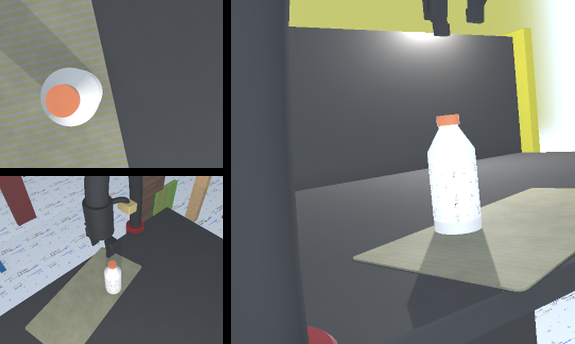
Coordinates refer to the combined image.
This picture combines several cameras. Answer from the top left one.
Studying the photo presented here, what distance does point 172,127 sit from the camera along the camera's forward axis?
1.303ft

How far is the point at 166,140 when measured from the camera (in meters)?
0.398

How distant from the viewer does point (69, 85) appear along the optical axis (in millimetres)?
242

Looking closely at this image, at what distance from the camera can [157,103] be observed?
396 millimetres

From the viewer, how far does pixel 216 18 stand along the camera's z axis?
1.291 feet

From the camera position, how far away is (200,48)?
0.394 m

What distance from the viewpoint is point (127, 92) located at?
1.299 ft

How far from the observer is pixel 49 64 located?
0.393m
